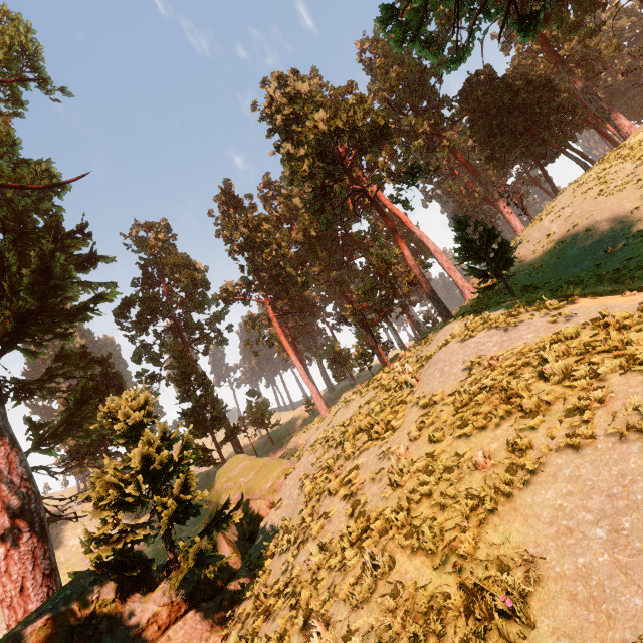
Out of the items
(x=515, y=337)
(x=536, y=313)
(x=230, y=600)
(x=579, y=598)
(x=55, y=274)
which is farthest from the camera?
(x=55, y=274)

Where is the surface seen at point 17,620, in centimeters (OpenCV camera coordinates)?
(-1023, 1006, 1082)

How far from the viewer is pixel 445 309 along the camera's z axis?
20.5 m

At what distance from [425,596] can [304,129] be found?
908 inches

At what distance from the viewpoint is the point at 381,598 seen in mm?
4984

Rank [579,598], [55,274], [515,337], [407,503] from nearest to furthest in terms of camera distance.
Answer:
[579,598]
[407,503]
[515,337]
[55,274]

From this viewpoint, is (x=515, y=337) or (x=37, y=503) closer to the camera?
(x=515, y=337)

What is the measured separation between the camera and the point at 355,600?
17.0 feet

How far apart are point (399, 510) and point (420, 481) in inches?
29.0

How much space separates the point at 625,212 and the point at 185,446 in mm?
25838

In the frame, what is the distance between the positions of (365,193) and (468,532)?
20.2m

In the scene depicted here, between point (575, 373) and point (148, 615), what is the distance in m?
12.7

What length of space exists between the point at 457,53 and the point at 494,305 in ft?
33.3

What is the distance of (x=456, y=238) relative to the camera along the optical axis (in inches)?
748

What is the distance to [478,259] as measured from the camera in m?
18.8

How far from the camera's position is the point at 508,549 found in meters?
4.48

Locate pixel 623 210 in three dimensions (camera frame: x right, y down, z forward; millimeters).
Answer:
(17666, -6496, 18812)

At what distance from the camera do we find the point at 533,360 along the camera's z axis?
770 centimetres

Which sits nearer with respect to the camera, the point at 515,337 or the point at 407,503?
the point at 407,503

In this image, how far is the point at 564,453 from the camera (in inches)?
201

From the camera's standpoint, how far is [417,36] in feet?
37.1

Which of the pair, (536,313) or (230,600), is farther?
(230,600)

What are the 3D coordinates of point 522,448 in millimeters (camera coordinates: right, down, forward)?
(3490, 2202, 5570)
